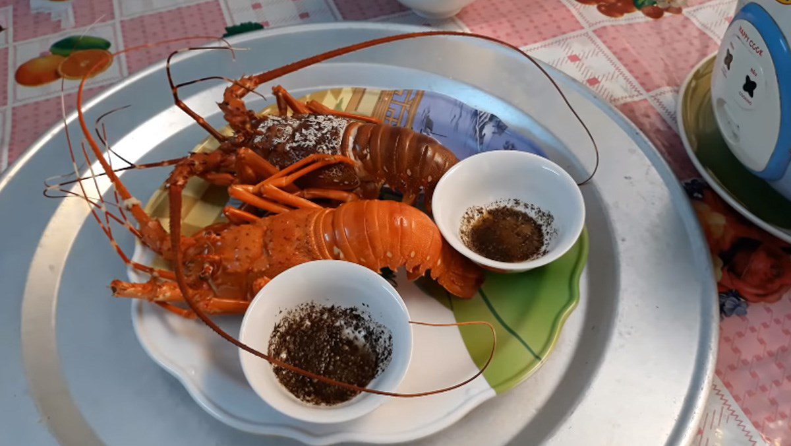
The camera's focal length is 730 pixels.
Estimate the distance that separates the spot at pixel <349, 117> and the white bowl at <324, 293>. In centimetres, please.
15.9
Estimate the distance that separates the spot at pixel <534, 330> and the spot at pixel <306, 148>. In centimetres, please.
21.3
Next: the spot at pixel <306, 148> or the spot at pixel <534, 330>, which is closer to the camera?
spot at pixel <534, 330>
From the camera, how far is the white bowl at <324, 293>? In centimetres, please.
43.2
What's the distance from my viewpoint to the spot at pixel <349, 117>? In centimetres, please.
53.7
What's the distance from my viewpoint to the spot at pixel <419, 267>? In centimetres, please.
45.3
